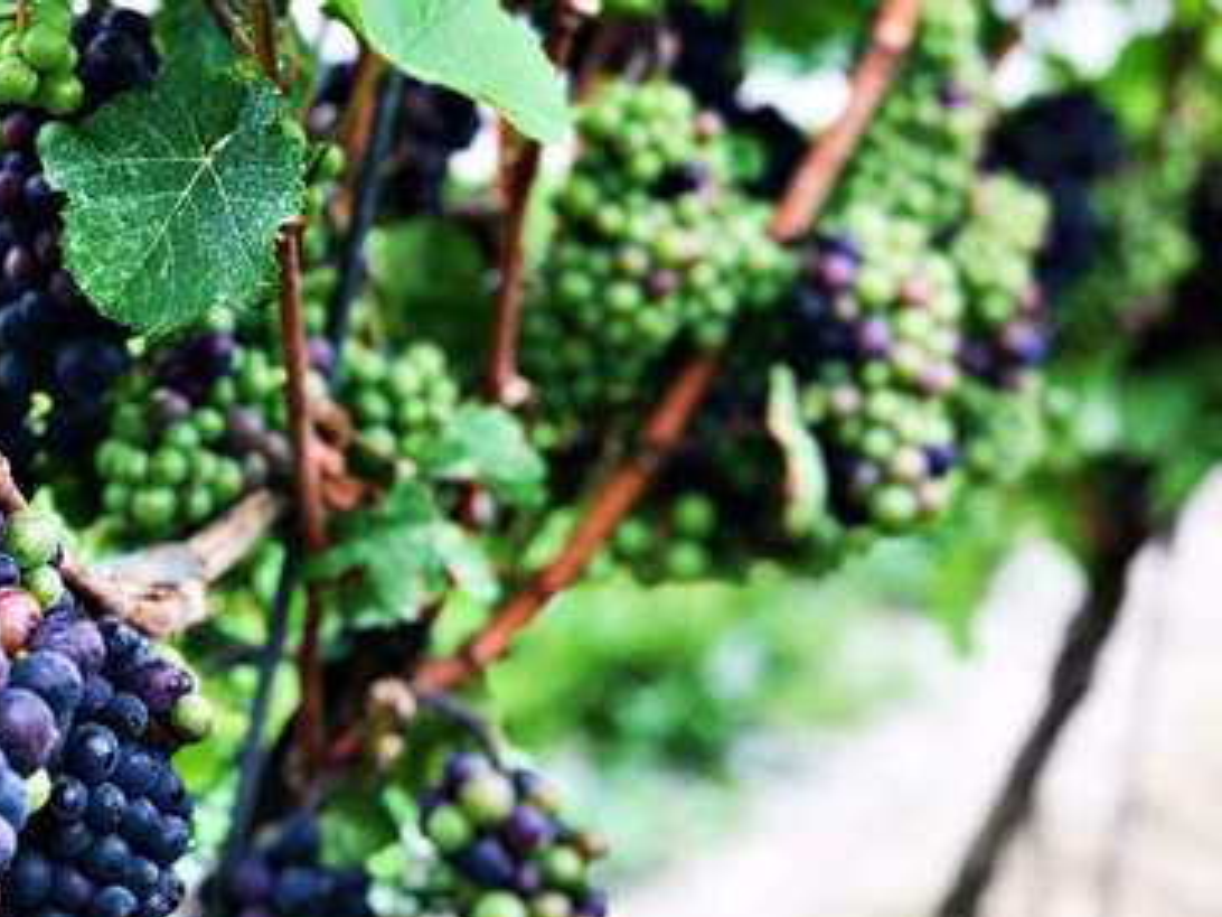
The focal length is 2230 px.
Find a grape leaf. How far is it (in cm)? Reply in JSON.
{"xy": [176, 196], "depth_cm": 64.2}
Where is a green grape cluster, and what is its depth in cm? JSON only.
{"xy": [642, 250], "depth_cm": 97.9}
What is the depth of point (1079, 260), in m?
1.28
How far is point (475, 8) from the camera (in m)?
0.64
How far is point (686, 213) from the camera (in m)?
0.99
